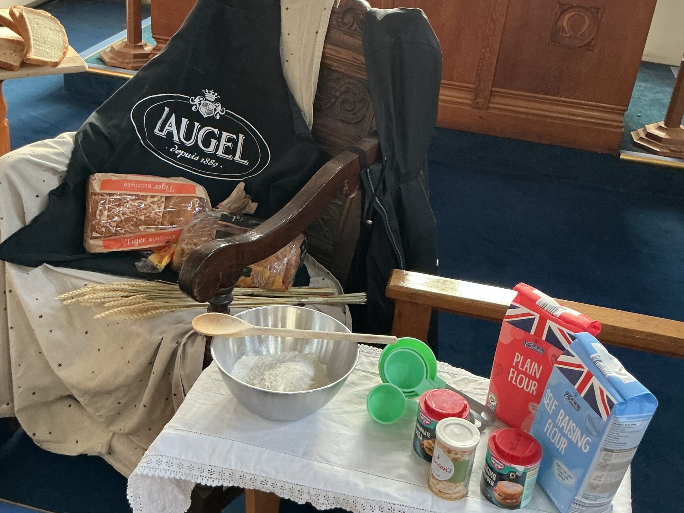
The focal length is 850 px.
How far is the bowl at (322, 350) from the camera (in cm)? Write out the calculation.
Edge pixels: (211, 353), (358, 353)
Physical span ≈ 22.5 cm
Span in pixels = 358 - 211 = 147 px
Depth = focal length * physical span / span in pixels = 850 * 22.5 / 147 = 130.1 cm
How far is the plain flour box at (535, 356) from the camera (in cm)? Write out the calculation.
Edge pixels: (559, 304), (498, 419)
Physical span ≈ 19.6 cm
Span in pixels = sqrt((559 - 498)^2 + (419 - 304)^2) = 130 px
Depth = focal length * physical span / span in pixels = 850 * 19.6 / 130 = 128.2 cm
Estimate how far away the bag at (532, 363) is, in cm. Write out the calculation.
Edge pixels: (559, 303), (498, 419)
Physical span ≈ 19.6 cm
Span in pixels = sqrt((559 - 498)^2 + (419 - 303)^2) = 131 px
Depth = focal length * physical span / span in pixels = 850 * 19.6 / 131 = 127.2 cm
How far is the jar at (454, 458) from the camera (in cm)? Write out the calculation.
Edge pixels: (459, 418), (444, 499)
Physical span ≈ 11.3 cm
Span in pixels = sqrt((459 - 444)^2 + (499 - 418)^2) = 82 px
Depth = focal length * physical span / span in pixels = 850 * 11.3 / 82 = 117.1 cm
